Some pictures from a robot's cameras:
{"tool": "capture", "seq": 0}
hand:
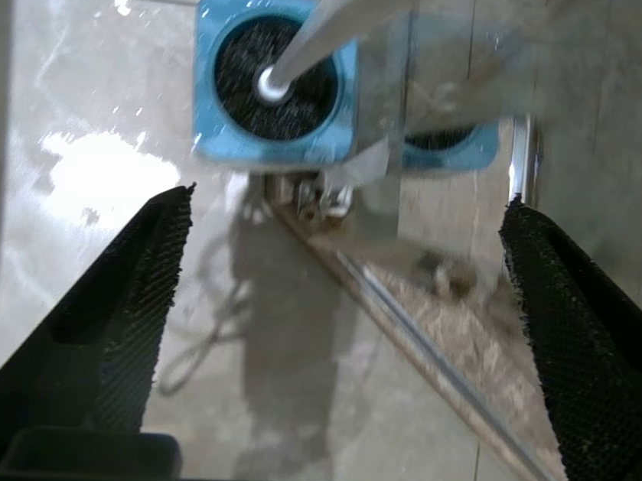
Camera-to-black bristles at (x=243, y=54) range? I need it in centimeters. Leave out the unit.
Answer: 28.5
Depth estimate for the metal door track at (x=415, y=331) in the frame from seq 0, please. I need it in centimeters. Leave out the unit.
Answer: 47.6
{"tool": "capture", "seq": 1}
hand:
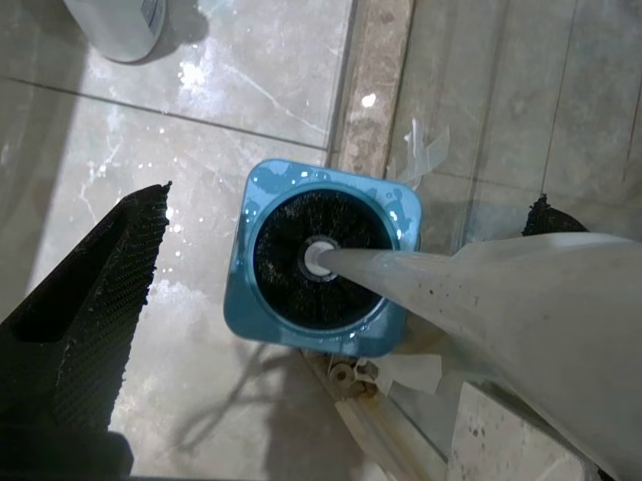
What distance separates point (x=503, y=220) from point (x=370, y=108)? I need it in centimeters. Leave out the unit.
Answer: 15.8
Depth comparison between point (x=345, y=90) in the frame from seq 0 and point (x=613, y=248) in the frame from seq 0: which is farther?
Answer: point (x=613, y=248) in the frame from seq 0
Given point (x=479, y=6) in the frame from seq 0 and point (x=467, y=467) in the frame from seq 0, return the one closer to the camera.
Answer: point (x=479, y=6) in the frame from seq 0
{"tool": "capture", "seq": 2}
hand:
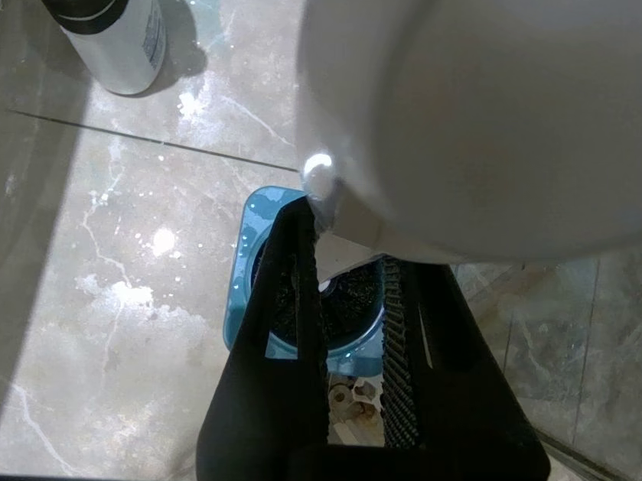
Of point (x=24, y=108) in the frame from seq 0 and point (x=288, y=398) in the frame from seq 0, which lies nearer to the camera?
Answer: point (x=24, y=108) in the frame from seq 0
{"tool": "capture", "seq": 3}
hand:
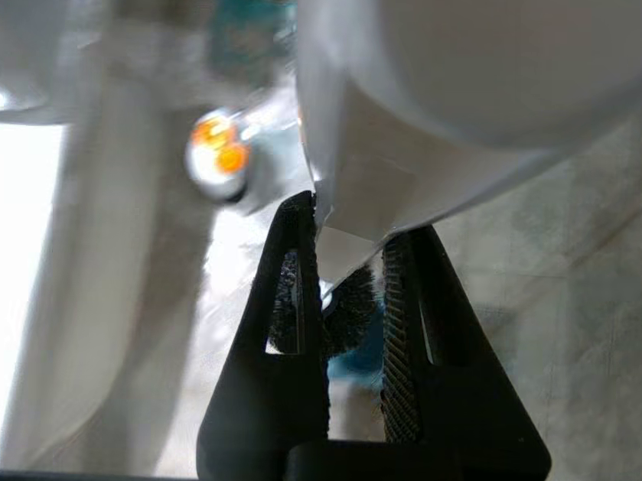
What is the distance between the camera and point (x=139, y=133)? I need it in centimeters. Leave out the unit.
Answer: 65.7
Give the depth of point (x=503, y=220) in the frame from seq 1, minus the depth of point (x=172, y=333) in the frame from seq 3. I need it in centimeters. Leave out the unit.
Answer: -25.5
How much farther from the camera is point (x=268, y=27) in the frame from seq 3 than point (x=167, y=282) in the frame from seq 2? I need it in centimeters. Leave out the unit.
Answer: 31.3
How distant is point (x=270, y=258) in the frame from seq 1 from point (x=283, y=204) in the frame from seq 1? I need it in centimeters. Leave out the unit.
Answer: 3.0
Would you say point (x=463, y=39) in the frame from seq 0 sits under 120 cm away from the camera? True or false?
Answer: true
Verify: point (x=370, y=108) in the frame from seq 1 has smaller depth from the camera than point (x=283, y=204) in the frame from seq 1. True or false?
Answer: false
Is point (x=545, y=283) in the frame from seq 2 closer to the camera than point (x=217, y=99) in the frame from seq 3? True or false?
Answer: true
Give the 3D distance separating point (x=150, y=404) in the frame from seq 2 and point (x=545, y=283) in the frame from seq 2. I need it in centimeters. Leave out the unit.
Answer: 37.1
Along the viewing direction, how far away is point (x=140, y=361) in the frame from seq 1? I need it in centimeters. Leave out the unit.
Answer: 41.8
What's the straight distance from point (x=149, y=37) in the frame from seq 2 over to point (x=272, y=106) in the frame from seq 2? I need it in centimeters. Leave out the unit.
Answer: 11.6
